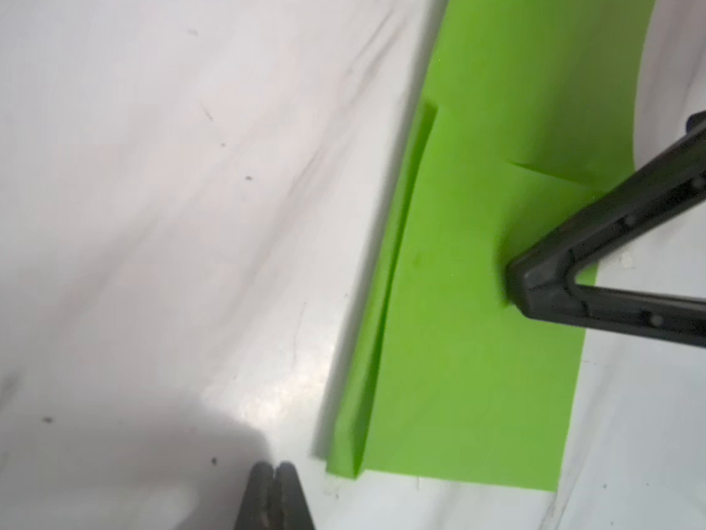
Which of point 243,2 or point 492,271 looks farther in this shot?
point 492,271

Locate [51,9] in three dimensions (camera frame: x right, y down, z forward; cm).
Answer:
(-5.4, -4.3, 6.6)

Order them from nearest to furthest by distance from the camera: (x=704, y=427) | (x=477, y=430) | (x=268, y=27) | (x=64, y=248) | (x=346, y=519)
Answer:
(x=64, y=248), (x=268, y=27), (x=346, y=519), (x=477, y=430), (x=704, y=427)

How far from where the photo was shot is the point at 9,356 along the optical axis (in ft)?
0.216

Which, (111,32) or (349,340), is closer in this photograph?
(111,32)

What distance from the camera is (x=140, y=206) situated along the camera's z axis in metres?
0.078

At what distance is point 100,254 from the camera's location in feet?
0.243

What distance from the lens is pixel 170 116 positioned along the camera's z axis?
0.080 meters

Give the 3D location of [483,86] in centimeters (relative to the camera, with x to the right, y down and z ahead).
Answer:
(3.7, -5.0, 13.4)

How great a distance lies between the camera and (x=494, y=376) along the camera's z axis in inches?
5.62

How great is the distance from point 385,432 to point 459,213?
0.061m

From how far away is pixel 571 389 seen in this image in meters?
0.166

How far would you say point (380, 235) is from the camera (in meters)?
0.114

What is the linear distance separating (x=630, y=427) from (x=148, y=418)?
7.36 inches

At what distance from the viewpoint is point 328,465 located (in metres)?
0.108

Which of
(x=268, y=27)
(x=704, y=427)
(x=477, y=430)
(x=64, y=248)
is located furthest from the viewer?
(x=704, y=427)

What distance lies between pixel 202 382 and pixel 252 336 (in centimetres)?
1.4

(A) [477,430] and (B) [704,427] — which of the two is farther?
(B) [704,427]

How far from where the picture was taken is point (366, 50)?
10.8 cm

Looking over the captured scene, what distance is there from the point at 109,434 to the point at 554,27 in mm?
171

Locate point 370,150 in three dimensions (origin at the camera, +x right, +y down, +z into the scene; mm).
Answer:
(4, -28, 110)

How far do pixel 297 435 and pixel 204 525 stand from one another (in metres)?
0.027

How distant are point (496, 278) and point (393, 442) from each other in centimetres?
5.6
